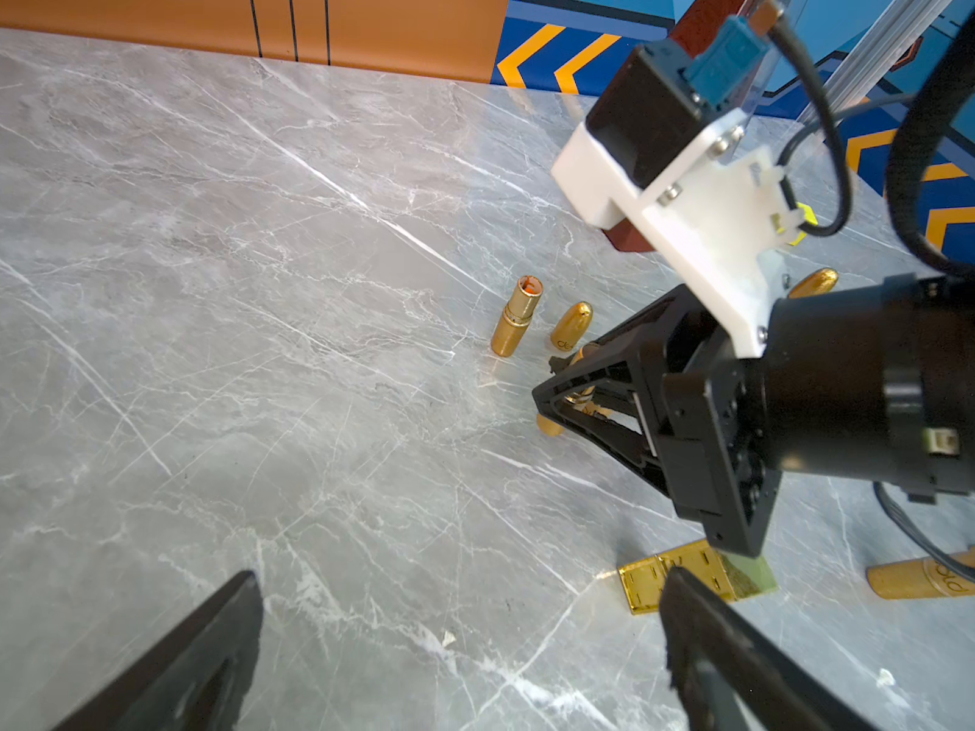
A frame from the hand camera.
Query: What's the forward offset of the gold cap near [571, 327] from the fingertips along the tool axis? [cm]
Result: 20.2 cm or so.
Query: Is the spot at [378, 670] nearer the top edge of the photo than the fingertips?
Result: No.
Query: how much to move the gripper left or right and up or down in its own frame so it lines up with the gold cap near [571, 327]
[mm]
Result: Move the gripper 74 mm right and 24 mm down.
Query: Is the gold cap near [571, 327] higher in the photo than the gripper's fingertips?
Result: Yes.
